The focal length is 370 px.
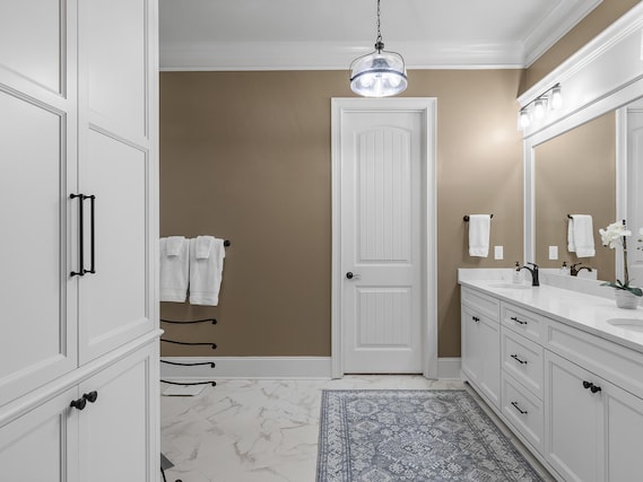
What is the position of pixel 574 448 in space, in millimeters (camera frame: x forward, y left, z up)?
(1608, -1115, -916)

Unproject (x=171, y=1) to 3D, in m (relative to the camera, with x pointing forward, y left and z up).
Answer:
(2.66, 1.05, 1.68)

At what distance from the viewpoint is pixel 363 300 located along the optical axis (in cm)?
326

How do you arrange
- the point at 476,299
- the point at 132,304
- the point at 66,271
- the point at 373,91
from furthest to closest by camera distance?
the point at 476,299, the point at 373,91, the point at 132,304, the point at 66,271

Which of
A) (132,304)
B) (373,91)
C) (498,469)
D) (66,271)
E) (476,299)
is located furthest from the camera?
(476,299)

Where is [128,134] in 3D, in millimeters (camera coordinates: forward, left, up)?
(1321, 668, 368)

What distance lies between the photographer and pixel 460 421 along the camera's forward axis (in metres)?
2.41

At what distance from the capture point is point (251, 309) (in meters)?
3.25

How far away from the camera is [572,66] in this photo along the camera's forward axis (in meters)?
2.49

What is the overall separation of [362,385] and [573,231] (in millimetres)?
1941

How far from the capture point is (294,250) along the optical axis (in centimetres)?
324

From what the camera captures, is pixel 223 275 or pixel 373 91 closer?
pixel 373 91

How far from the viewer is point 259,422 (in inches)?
97.8

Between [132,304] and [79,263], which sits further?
[132,304]

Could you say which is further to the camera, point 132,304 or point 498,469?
point 498,469

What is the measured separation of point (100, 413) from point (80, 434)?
95 mm

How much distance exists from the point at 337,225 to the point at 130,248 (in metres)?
2.03

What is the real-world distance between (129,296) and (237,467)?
1.23m

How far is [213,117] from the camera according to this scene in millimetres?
3252

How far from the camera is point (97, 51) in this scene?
3.83 ft

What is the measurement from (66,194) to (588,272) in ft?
9.15

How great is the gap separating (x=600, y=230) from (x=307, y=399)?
2.28m

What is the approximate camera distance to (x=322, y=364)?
321 centimetres
